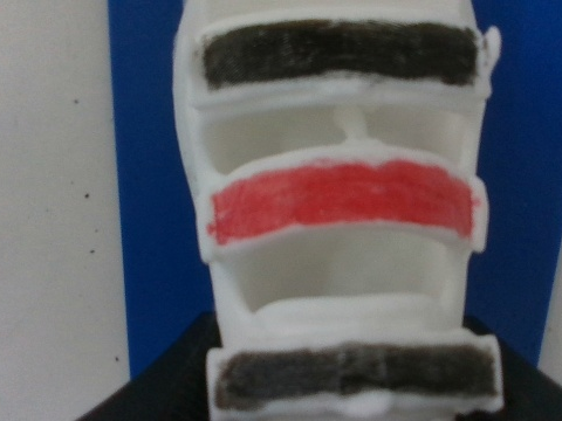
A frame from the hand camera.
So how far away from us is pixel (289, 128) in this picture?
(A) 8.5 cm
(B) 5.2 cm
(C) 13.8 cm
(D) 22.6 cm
(A)
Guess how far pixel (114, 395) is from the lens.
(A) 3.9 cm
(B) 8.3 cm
(B)
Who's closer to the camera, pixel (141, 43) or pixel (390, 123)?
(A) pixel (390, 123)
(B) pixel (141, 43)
(A)
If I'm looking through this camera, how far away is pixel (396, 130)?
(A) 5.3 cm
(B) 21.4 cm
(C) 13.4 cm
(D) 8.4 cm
(D)
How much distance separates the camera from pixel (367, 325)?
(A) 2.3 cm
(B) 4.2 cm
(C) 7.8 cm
(C)
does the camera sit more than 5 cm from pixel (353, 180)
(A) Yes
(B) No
(A)
